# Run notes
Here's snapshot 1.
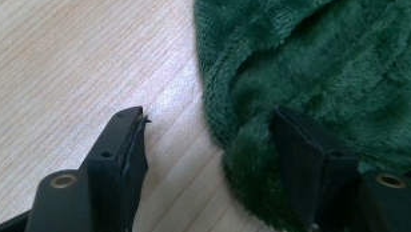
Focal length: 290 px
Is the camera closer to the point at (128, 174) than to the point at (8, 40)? yes
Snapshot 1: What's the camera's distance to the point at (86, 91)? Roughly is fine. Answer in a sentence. From where the picture was taken, the point at (86, 91) is about 0.11 m away.
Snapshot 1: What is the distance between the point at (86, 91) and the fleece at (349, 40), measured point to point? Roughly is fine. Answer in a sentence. The actual distance between the point at (86, 91) and the fleece at (349, 40) is close to 0.10 m.
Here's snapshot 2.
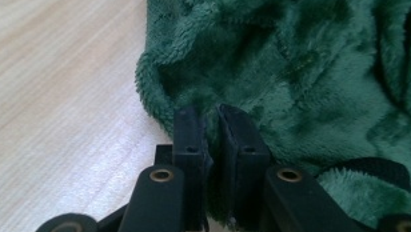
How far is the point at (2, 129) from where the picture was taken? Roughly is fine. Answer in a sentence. From the viewpoint of this photo, the point at (2, 129) is 0.13 m away.
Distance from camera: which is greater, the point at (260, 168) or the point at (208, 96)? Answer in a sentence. Measured from the camera, the farther of the point at (260, 168) and the point at (208, 96) is the point at (208, 96).
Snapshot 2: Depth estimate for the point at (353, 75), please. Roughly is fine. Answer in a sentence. The point at (353, 75) lies at roughly 0.13 m from the camera.
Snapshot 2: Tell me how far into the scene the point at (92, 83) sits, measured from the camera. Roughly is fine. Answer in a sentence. The depth of the point at (92, 83) is 0.14 m.
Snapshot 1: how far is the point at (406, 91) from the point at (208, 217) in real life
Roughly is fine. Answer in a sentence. The Euclidean distance from the point at (208, 217) to the point at (406, 91) measures 0.08 m.
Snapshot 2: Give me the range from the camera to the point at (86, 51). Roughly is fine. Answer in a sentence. The point at (86, 51) sits 0.14 m from the camera.
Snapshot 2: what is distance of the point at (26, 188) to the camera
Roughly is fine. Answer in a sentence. The photo places the point at (26, 188) at a depth of 0.13 m.
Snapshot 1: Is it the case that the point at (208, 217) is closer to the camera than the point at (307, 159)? no
